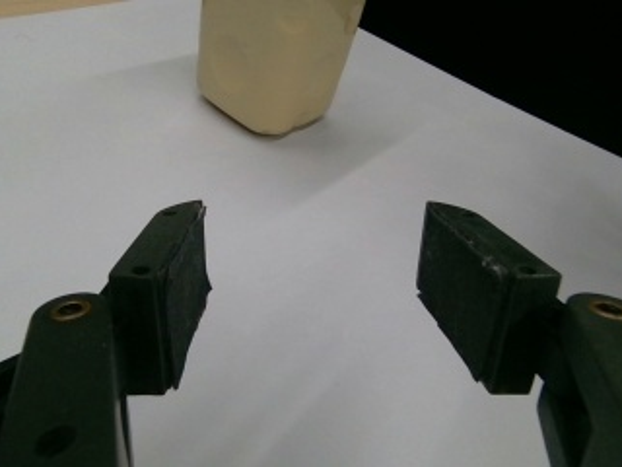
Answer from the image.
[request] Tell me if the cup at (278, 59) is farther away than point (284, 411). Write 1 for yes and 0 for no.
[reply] 1
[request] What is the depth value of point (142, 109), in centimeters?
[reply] 27.7 centimeters
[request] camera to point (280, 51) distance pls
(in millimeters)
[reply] 243 millimeters
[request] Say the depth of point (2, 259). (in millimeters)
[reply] 174 millimeters
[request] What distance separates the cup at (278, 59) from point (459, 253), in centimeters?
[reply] 19.4 centimeters
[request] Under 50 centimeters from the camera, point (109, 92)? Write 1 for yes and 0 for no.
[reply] 1
